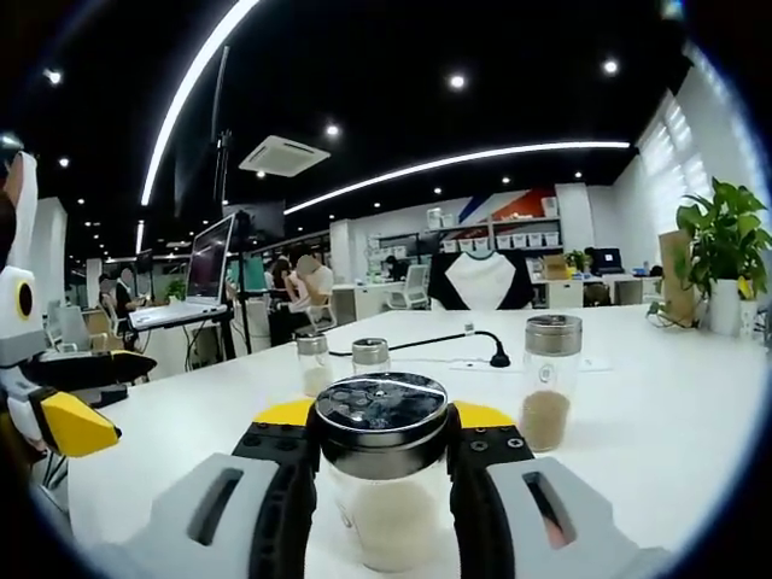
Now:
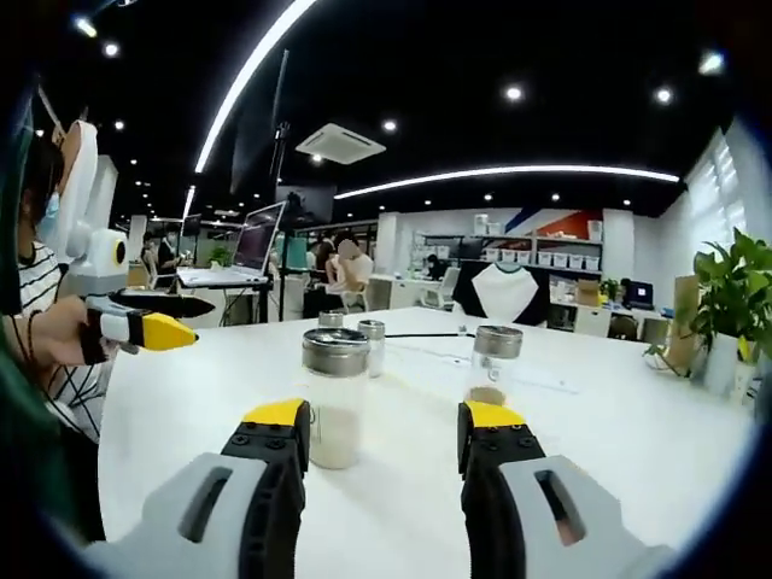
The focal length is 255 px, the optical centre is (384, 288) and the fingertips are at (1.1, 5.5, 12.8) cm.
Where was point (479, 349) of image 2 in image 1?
[535, 349]
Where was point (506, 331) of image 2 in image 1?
[557, 321]
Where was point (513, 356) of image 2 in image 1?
[576, 350]
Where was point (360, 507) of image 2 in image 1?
out of view
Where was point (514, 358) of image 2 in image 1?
[577, 352]
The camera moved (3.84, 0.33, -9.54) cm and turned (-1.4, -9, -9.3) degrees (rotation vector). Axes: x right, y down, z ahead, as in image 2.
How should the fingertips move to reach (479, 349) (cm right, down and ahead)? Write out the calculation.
Same point in image 1: (535, 349)
Lens distortion: too large to triangulate
Depth ≈ 25.2 cm
Right of the camera ≈ 10.1 cm
Down from the camera ≈ 6.4 cm
From the fingertips = (right, down, depth) − fingertips = (10.1, 6.4, 25.2) − (1.1, 5.5, 12.8) = (9.0, 0.9, 12.4) cm
Between the fingers? no
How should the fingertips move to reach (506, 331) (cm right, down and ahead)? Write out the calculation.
Same point in image 1: (557, 321)
Lens distortion: too large to triangulate
Depth ≈ 25.0 cm
Right of the camera ≈ 13.1 cm
Down from the camera ≈ 4.6 cm
From the fingertips = (right, down, depth) − fingertips = (13.1, 4.6, 25.0) − (1.1, 5.5, 12.8) = (12.0, -0.9, 12.2) cm
Between the fingers? no
